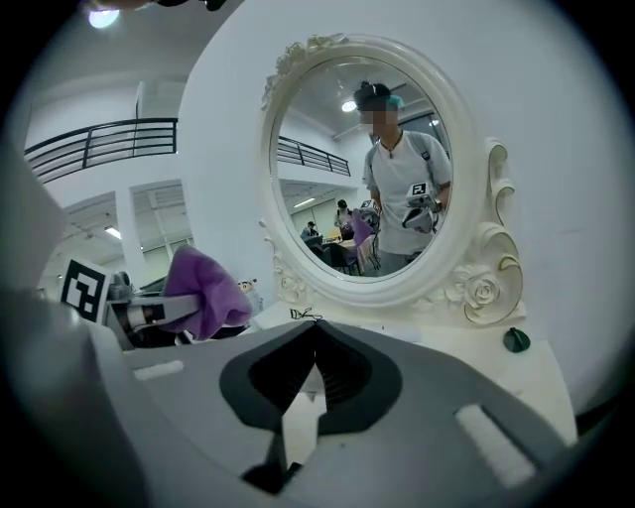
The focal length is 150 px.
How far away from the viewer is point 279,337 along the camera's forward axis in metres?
0.077

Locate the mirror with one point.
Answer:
(357, 168)

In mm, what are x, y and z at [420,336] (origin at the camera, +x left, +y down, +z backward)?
(-206, 176, -241)

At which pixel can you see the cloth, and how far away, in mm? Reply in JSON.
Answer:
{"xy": [220, 295], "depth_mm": 175}

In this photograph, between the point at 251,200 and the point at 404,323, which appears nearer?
the point at 404,323

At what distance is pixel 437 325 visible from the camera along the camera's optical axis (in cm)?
24.1

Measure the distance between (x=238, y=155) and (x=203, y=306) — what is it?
53.3cm

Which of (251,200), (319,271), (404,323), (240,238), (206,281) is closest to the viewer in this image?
(206,281)

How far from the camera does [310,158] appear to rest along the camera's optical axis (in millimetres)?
3969

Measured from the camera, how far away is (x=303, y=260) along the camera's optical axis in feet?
1.424

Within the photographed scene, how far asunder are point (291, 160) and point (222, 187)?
11.584ft

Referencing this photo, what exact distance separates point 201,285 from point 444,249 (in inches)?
15.11

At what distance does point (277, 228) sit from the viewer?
0.452 m

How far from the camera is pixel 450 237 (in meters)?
0.199

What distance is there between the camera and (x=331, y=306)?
40.1 centimetres

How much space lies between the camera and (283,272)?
1.653ft

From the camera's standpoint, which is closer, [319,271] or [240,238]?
[319,271]

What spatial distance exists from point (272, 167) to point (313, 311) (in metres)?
0.473

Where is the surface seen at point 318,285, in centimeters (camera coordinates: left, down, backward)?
(-0.3, 9.9, -40.6)
